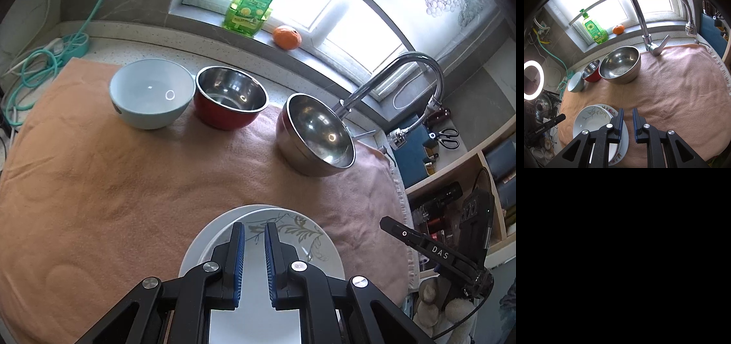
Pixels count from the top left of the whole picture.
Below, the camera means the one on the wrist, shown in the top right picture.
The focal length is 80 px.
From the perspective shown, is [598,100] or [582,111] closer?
[582,111]

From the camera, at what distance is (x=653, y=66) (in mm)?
263

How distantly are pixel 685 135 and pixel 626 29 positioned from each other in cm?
60.3

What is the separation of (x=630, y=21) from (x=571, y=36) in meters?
0.414

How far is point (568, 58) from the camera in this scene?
0.504 meters

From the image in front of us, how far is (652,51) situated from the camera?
0.852 feet

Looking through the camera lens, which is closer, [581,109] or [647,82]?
[647,82]

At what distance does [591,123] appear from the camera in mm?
227

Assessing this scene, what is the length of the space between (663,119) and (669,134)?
133mm

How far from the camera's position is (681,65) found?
0.216m

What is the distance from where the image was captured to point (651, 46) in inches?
10.45

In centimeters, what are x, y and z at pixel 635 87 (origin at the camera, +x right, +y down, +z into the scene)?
(2.5, -0.7, 25.1)

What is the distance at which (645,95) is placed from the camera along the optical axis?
22.6 cm

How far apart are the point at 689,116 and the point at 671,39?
1.396ft

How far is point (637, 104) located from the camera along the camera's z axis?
0.738ft

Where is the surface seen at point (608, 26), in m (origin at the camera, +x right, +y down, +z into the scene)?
(-0.137, -0.450, 0.423)

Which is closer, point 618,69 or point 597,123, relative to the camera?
point 597,123
